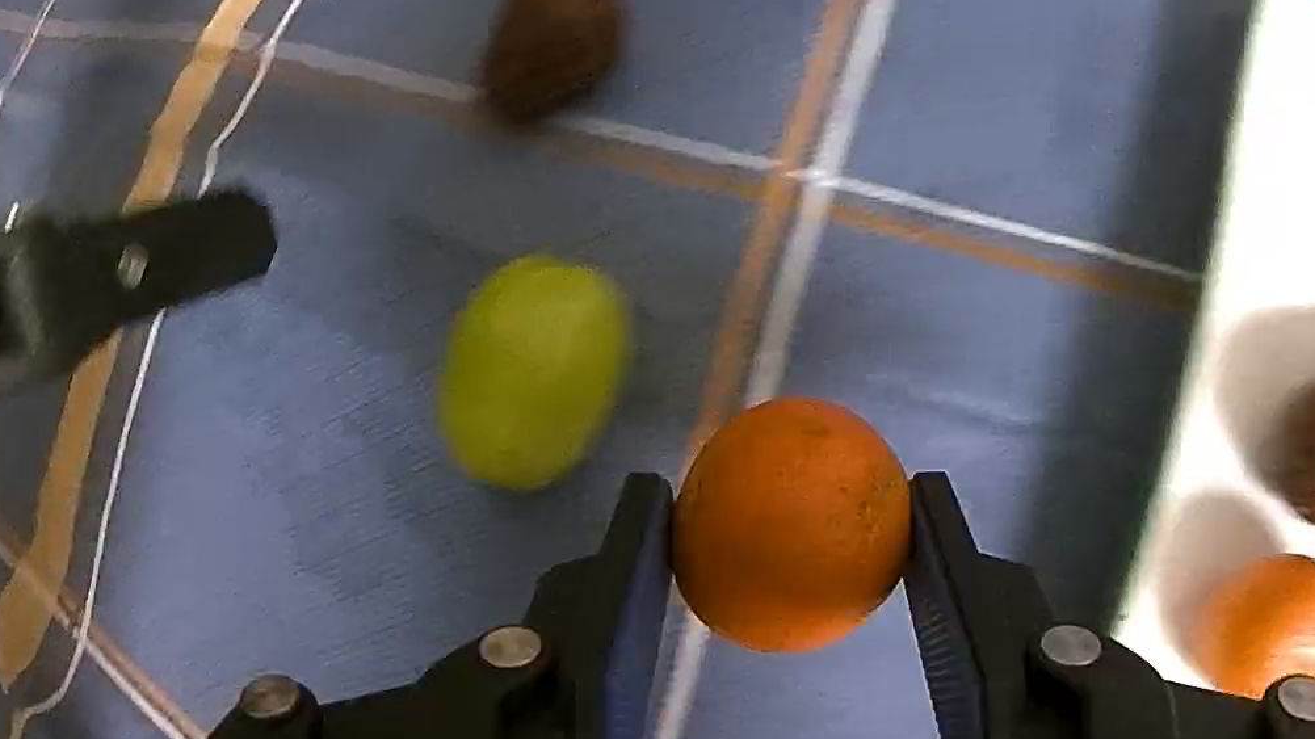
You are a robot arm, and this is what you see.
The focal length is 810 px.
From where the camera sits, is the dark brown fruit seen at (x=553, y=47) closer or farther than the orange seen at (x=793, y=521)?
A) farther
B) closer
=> A
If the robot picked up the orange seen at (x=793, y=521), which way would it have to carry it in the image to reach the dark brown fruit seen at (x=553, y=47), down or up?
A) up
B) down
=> A
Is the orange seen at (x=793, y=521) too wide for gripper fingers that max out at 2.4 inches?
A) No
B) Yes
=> A
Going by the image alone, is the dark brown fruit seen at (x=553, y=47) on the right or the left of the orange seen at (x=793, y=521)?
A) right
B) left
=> B
